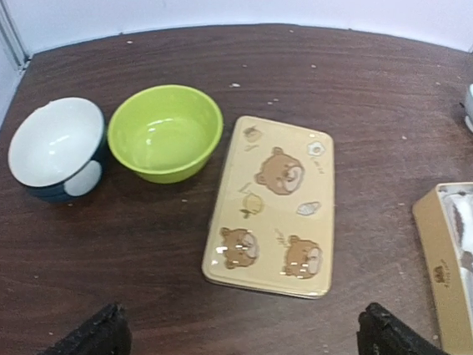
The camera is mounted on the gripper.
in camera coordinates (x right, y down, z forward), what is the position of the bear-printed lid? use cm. 2.6, 5.4, 25.7
